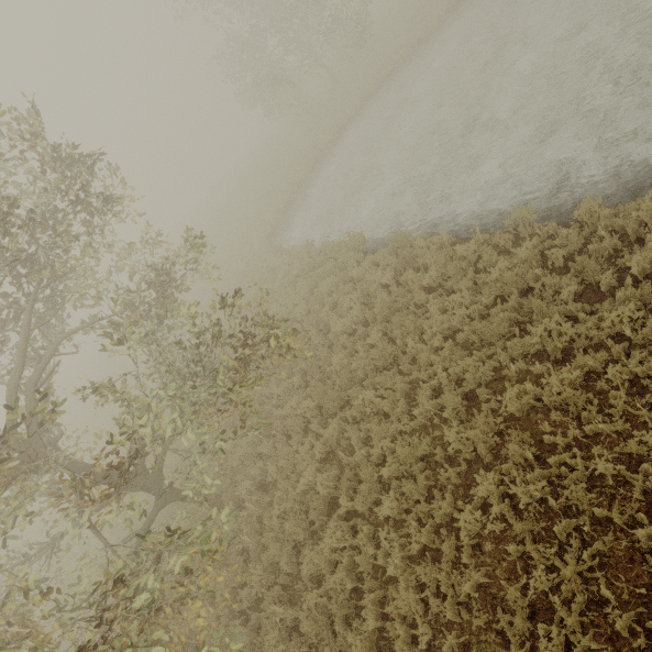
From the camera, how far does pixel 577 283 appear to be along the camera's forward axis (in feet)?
22.2

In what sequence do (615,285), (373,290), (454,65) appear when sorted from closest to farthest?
(615,285) → (373,290) → (454,65)

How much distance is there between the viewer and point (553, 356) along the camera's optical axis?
633cm

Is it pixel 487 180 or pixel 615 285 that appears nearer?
pixel 615 285

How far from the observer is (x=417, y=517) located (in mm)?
6412

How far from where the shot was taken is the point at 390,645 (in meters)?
5.59

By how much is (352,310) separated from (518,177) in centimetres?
590

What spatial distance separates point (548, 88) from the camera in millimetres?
11184

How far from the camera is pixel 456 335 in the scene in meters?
8.03

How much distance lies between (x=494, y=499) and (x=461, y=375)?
2.29m

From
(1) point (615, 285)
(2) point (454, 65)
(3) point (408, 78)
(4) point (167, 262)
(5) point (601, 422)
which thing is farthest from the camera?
(3) point (408, 78)

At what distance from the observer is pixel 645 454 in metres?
4.74

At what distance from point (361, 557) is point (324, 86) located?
34389 mm

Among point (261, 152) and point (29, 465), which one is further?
point (261, 152)

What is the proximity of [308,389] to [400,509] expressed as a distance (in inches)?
172

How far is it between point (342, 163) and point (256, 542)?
18.3 metres

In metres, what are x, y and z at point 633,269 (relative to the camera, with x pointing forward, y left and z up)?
(5.95, -5.24, 0.95)

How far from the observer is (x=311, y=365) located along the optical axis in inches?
416

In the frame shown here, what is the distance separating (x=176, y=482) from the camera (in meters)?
12.4

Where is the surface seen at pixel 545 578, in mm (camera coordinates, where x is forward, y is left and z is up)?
(4798, -3058, -3515)

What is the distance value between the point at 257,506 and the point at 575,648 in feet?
22.1

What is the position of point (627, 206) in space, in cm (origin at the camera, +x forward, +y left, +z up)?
(646, -554, 220)

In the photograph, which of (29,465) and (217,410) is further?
(217,410)
